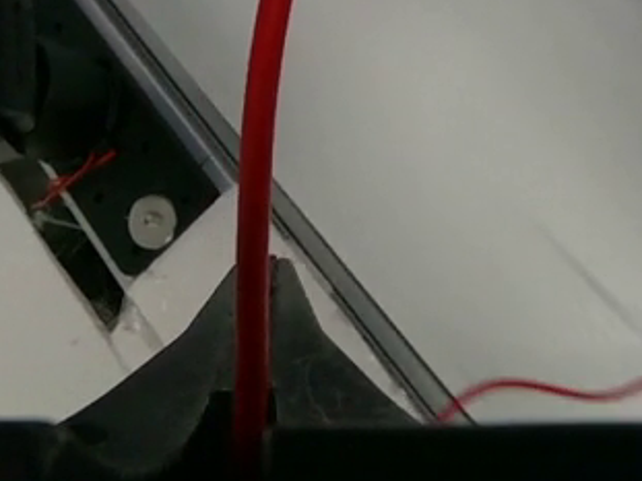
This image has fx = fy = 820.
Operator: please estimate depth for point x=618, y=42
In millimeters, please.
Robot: That's 350 millimeters.
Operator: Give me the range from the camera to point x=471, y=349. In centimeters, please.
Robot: Estimated at 37 centimeters.
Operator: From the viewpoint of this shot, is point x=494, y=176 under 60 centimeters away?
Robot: yes
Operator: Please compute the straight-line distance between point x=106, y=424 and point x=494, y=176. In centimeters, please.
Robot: Approximately 31 centimeters.
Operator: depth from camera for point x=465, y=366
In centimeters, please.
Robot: Looks like 37 centimeters.
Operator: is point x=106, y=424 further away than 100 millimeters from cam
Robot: no
